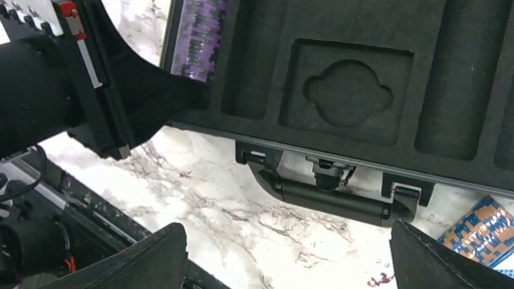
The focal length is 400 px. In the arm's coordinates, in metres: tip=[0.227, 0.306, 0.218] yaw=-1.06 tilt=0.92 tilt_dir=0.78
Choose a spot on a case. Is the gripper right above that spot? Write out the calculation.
Case: at (424, 60)
Spot straight below the gripper: (370, 206)
Offset right in the picture ~ 0.046 m
Offset up in the picture ~ 0.102 m
Picture right, in the arm's axes = (cos(yaw), sin(yaw)) = (cos(-1.06), sin(-1.06)) = (0.489, -0.872)
Picture up, in the arm's axes = (-sin(yaw), cos(yaw)) = (0.872, 0.489)
Move = offset right * picture right + offset up * picture up = 0.046 * (0.489, -0.872) + 0.102 * (0.872, 0.489) = (0.111, 0.010) m
Target = tip + move = (0.227, 0.306) + (0.111, 0.010) = (0.338, 0.316) m
Length of the move = sqrt(0.111**2 + 0.010**2) = 0.111 m
Lined up (within 0.02 m)? 0.111 >= 0.02, so no
